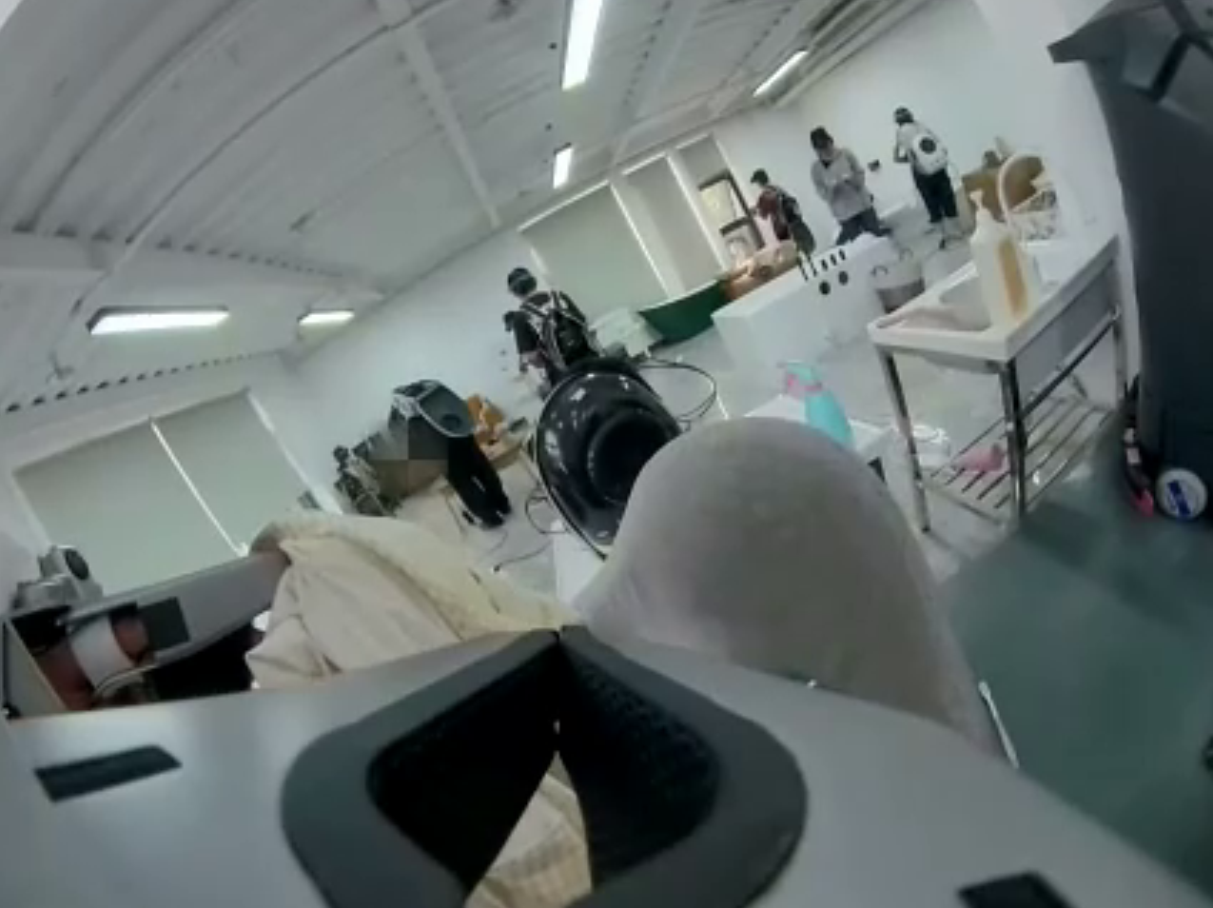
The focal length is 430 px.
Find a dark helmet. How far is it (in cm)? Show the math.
Location: (606, 421)
Edge pixels: (557, 503), (637, 378)
Size in the image = sqrt((637 - 557)^2 + (503 - 378)^2) = 148 px
True size: about 28.9 cm
Distance from the camera = focal length * true size / size in the image = 430 * 28.9 / 148 = 84.0 cm
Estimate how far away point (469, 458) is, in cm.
315.0
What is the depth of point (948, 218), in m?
3.414
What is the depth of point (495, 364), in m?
5.198
